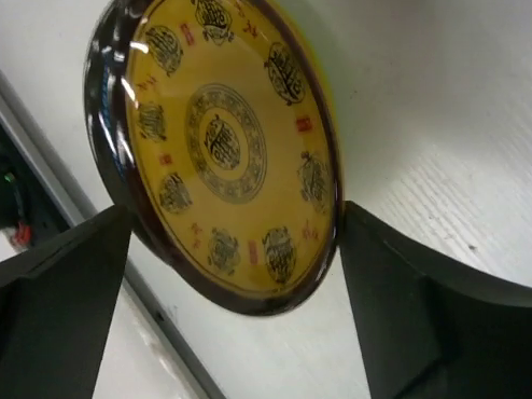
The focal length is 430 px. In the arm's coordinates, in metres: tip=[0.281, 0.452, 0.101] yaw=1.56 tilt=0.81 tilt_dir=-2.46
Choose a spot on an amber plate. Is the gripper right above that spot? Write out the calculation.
Amber plate: at (219, 137)
Going straight down, the gripper lands at: (232, 211)
Error right in the image ~ -0.003 m
Error up in the image ~ 0.027 m
Image right, in the arm's axes = (cos(yaw), sin(yaw)) = (cos(1.56), sin(1.56)) = (0.011, 1.000)
Image up, in the arm's axes = (-sin(yaw), cos(yaw)) = (-1.000, 0.011)
Move = error right * image right + error up * image up = -0.003 * (0.011, 1.000) + 0.027 * (-1.000, 0.011) = (-0.027, -0.003) m
Goal = tip + move = (0.281, 0.452) + (-0.027, -0.003) = (0.254, 0.449) m
Length of the move = sqrt((-0.027)**2 + (-0.003)**2) = 0.027 m
Lined up (within 0.02 m)? 0.027 >= 0.02, so no
